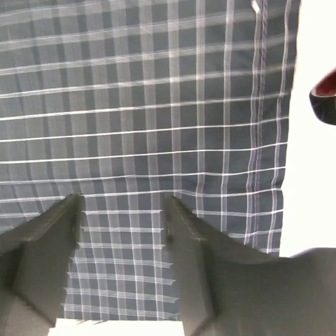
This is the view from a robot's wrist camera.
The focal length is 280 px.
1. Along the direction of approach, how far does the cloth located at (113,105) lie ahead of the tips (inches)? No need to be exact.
3
